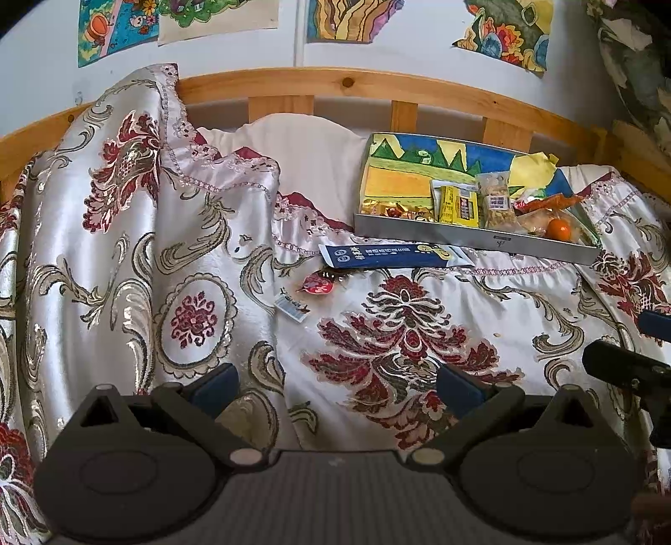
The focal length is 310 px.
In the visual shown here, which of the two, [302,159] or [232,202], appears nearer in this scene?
[232,202]

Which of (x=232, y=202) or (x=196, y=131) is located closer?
(x=232, y=202)

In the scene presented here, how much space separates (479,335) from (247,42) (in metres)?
0.62

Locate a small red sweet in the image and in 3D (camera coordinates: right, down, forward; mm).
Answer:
[318, 286], at (-17, -5, 275)

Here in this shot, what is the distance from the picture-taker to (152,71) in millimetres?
335

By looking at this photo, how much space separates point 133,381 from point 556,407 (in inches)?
6.99

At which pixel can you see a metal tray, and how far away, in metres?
(474,239), 0.345 metres

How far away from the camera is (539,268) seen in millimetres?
328

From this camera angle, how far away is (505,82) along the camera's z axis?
1.567 feet

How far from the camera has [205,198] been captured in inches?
13.20

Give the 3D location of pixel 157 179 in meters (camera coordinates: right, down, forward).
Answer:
(-0.162, -0.101, 0.234)

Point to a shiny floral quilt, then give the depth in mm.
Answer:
(126,252), 177 mm

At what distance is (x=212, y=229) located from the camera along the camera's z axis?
0.27 meters

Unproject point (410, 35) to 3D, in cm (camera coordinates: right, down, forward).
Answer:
(13.9, -49.2, 43.4)

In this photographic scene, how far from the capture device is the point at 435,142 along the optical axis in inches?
19.24

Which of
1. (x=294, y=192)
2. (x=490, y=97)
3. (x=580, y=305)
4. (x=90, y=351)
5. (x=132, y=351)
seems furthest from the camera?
(x=490, y=97)

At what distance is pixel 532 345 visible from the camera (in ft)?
0.80

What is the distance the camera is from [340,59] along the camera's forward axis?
0.47 metres

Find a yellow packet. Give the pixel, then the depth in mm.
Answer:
(458, 206), 369 mm

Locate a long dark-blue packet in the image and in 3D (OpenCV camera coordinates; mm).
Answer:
[394, 256], at (58, -36, 313)

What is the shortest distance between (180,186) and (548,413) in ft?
1.36

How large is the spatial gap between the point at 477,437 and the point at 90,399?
0.11m

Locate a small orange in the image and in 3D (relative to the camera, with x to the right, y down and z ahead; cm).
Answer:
(559, 229), at (27.7, -7.7, 31.2)
